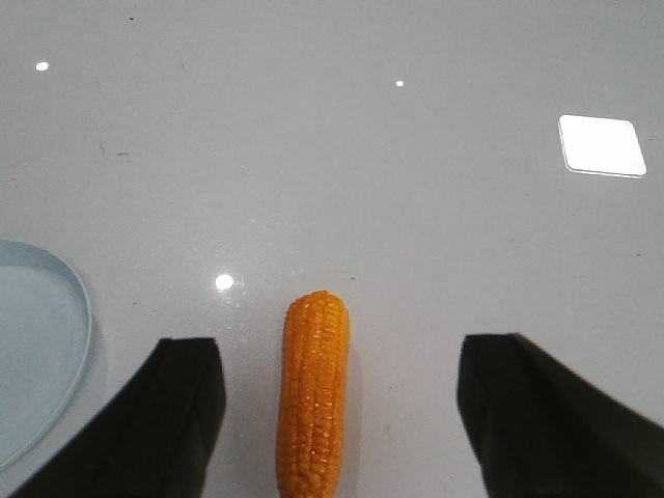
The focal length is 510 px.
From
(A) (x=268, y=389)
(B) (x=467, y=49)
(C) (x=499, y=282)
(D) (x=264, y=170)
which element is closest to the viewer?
(A) (x=268, y=389)

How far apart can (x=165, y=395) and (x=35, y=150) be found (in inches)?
18.00

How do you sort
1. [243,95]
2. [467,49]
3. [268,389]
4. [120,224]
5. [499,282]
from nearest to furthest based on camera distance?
[268,389] → [499,282] → [120,224] → [243,95] → [467,49]

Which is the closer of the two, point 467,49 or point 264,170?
point 264,170

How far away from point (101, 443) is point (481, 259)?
0.362 metres

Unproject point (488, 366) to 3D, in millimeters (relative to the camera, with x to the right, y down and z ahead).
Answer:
(31, 25, 101)

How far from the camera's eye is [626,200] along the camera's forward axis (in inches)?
17.47

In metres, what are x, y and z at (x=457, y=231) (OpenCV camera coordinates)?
(0.106, -0.004, 0.422)

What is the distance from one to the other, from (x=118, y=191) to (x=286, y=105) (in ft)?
0.590

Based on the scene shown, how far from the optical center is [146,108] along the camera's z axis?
50.4 cm

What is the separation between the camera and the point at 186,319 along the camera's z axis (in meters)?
0.372

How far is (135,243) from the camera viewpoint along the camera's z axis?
410 millimetres

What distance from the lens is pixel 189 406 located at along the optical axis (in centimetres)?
8.9

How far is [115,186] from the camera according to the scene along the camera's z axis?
0.445m

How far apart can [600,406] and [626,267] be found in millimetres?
373

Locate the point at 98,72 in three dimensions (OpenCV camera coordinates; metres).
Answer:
(-0.240, -0.171, 0.535)

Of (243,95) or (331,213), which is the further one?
(243,95)

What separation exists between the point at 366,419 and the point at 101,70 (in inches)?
17.44

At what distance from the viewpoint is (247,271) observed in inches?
15.61

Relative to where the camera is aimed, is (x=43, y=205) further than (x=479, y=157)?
No

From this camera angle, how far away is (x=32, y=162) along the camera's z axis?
0.460 meters

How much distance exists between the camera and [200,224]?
42.2 centimetres

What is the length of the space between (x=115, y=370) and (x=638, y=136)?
49.8cm
